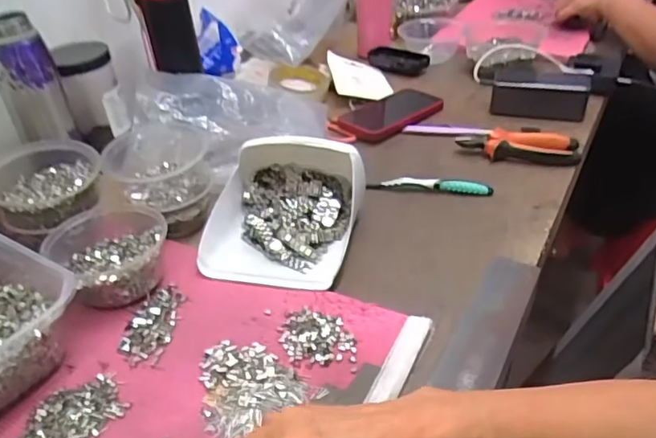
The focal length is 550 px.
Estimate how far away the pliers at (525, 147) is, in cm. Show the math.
Opposite edges: (454, 141), (579, 150)
Physical span across the view ≈ 16.4 cm
Span in pixels = √((579 - 454)² + (150 - 141)²) = 125 px
Depth = focal length · physical span / span in pixels = 550 · 16.4 / 125 = 72.2 cm
